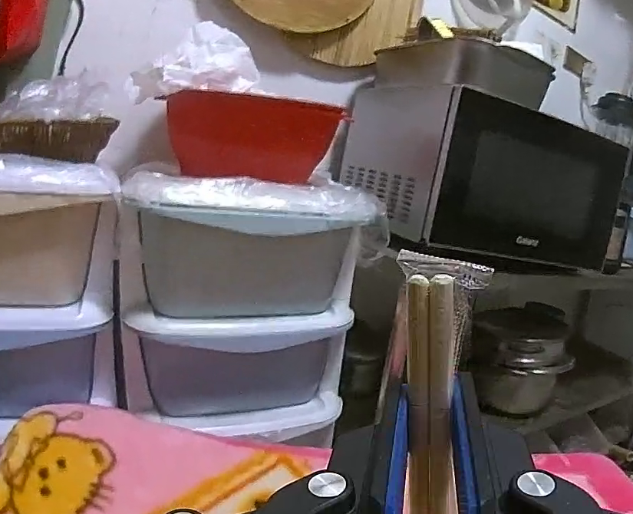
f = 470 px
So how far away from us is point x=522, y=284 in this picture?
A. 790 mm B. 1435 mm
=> A
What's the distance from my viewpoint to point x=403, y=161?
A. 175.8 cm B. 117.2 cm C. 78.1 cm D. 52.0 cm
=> C
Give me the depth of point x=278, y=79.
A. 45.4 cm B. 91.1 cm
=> B
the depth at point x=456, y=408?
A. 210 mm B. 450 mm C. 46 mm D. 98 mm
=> D
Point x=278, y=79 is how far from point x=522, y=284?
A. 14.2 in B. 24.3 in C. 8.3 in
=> B
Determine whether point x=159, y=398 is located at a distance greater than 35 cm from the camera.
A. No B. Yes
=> B
